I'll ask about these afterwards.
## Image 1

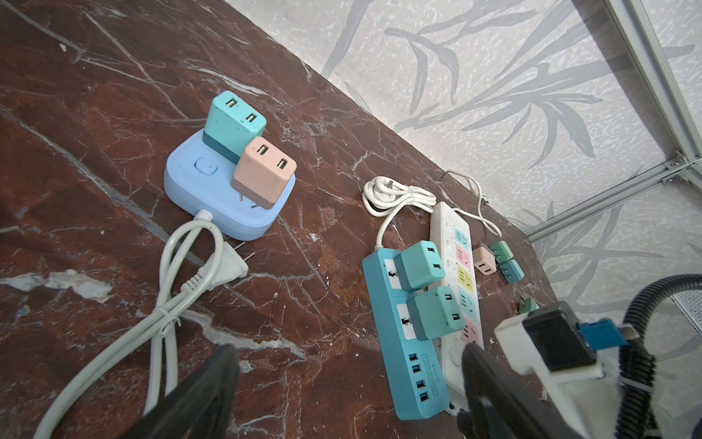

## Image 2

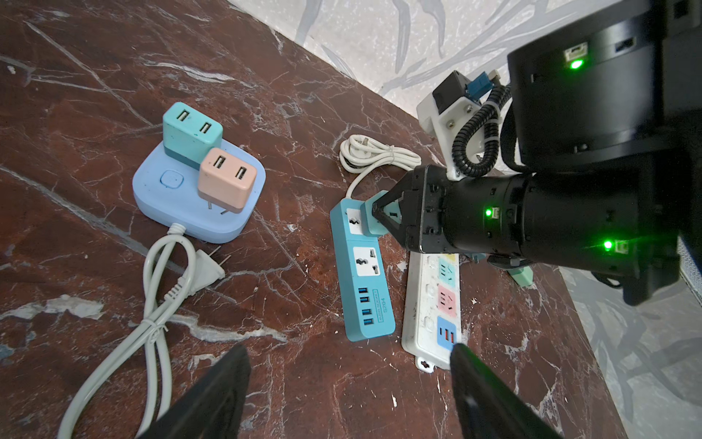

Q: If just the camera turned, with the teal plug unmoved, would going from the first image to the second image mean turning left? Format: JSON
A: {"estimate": "no"}
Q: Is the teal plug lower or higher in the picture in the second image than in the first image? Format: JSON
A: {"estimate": "higher"}
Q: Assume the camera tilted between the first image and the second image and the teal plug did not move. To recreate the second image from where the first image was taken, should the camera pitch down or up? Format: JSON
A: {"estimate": "down"}
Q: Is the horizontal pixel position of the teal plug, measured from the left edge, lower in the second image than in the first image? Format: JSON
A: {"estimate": "yes"}
